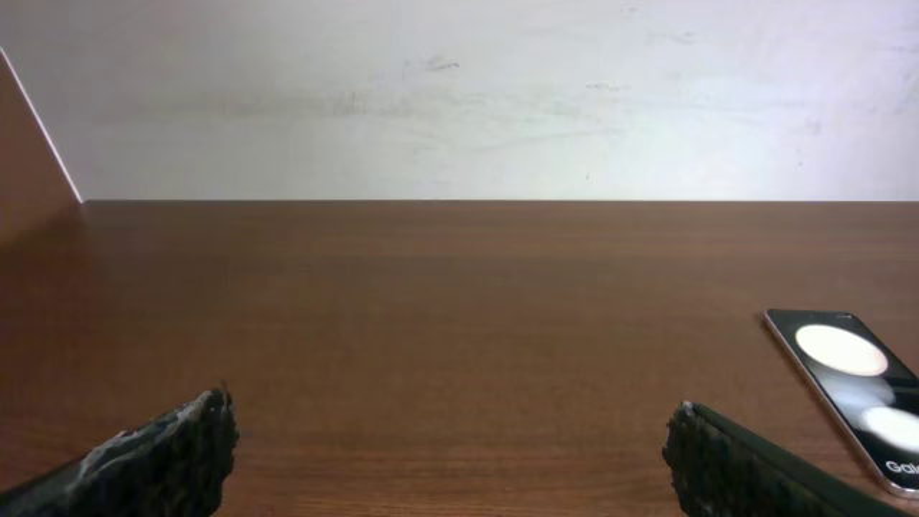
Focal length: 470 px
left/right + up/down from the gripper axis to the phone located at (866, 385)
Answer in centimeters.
right 28.3 centimeters, down 14.8 centimeters
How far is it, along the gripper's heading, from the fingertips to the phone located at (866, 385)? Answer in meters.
about 0.180 meters
